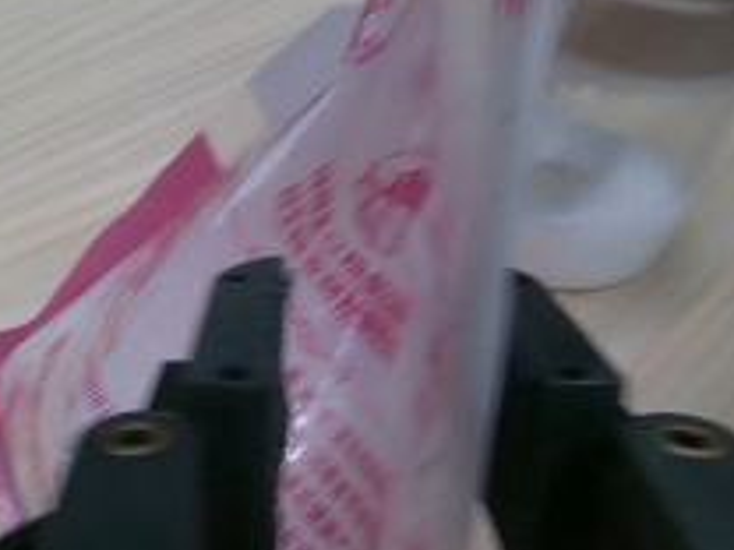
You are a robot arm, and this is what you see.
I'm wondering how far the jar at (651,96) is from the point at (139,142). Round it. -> 17 cm
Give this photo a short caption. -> Gripper around a pink-printed plastic bag
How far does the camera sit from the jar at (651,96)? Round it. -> 19 cm
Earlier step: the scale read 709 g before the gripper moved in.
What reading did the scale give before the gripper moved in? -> The scale read 709 g.
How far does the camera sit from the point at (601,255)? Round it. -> 23 cm
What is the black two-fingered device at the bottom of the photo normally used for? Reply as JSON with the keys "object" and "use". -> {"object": "gripper", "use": "grasping and holding objects"}
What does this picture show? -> A black two-fingered gripper is around a clear plastic bag with pinkish-red printing, above a light wood-grain surface with a clear container holding something white in the background.
